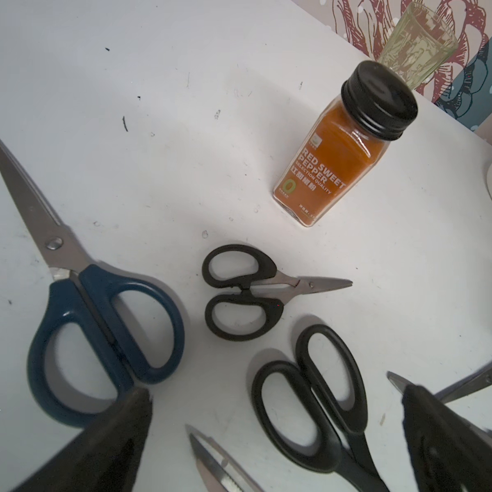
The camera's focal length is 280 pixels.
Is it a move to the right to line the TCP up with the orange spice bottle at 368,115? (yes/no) yes
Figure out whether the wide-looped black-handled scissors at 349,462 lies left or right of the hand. right
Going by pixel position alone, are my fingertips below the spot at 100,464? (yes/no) no
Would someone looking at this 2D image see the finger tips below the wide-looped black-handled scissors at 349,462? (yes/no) no
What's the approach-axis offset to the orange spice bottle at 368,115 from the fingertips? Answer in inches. 3.9 in
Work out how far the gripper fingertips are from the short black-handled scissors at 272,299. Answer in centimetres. 9.2 cm
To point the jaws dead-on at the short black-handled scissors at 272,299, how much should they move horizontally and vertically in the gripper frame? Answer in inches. left 0.1 in / down 1.2 in
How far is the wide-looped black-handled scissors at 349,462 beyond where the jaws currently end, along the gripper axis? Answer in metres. 0.027 m
